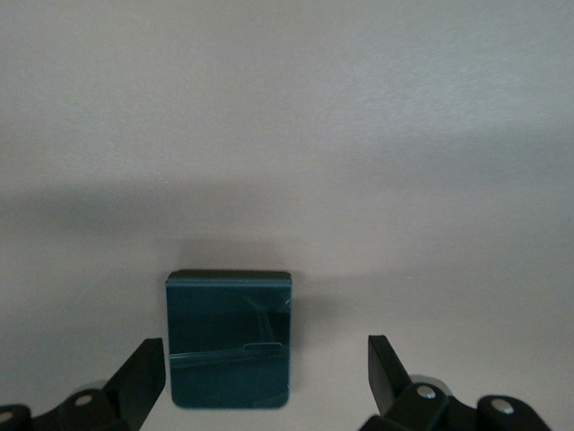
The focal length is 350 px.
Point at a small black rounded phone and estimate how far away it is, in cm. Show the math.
Pixel: (229, 339)
Endpoints: (228, 270), (228, 408)
Size in the image = 408 - 270 = 138 px
Physical size ~ 8.2 cm
Depth = focal length * physical size / size in the image = 350 * 8.2 / 138 = 20.8 cm
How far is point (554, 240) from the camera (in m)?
0.21
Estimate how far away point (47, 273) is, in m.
0.20
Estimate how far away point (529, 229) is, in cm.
20.4
